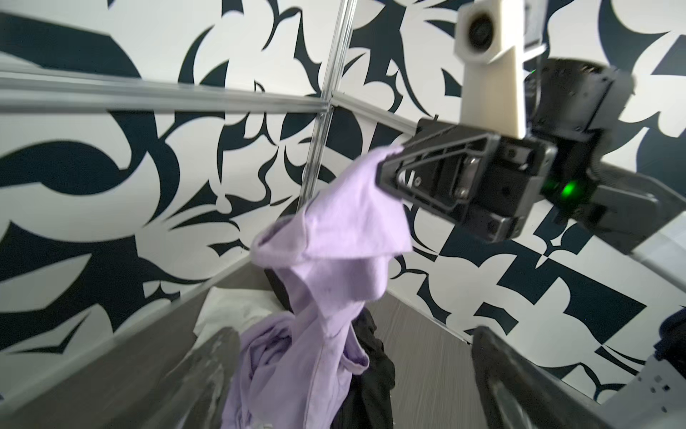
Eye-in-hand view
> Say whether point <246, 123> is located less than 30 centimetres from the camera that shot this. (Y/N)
N
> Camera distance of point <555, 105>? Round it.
19 centimetres
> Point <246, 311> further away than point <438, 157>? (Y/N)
Y
